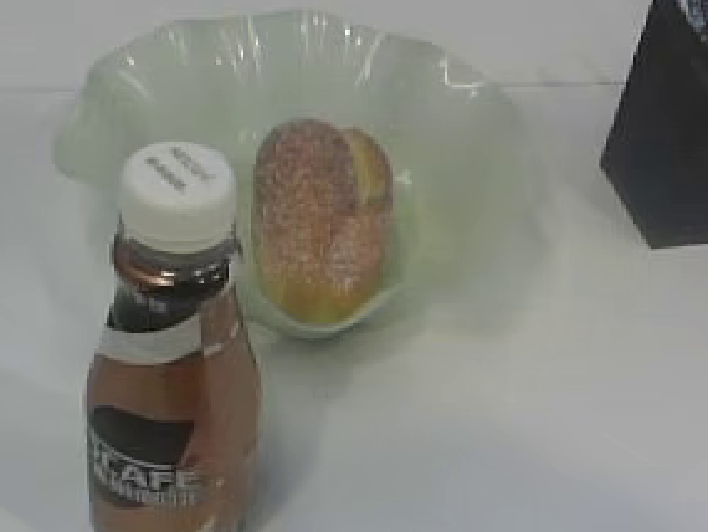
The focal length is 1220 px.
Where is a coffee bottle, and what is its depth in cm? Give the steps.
Location: (175, 384)
Edge pixels: (95, 360), (252, 360)
Apparent size = 252 − 95 = 157 px
Real size ≈ 4.8 cm
Distance from the camera = focal length × real size ÷ apparent size = 1220 × 4.8 ÷ 157 = 37.3 cm
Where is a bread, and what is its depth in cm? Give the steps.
Location: (324, 177)
Edge pixels: (322, 123), (322, 321)
Apparent size = 321 − 123 = 198 px
Real size ≈ 9.0 cm
Distance from the camera = focal length × real size ÷ apparent size = 1220 × 9.0 ÷ 198 = 55.5 cm
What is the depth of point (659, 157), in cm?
60.6
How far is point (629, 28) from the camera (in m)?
0.773
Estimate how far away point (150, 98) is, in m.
0.578
